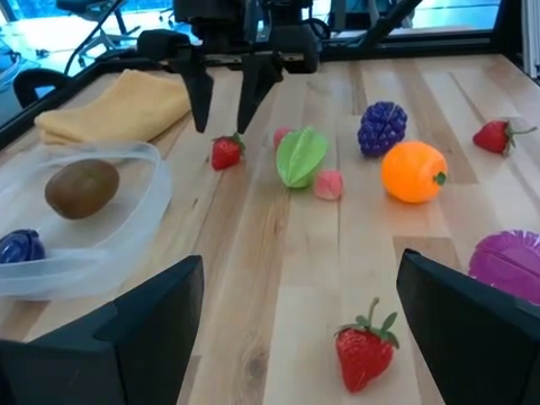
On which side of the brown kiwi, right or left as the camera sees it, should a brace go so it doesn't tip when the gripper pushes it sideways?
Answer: left
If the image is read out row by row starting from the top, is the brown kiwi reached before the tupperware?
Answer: yes
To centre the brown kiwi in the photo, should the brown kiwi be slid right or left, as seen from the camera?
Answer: right
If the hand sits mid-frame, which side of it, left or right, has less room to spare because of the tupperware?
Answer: left
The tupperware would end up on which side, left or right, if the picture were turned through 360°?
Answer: left
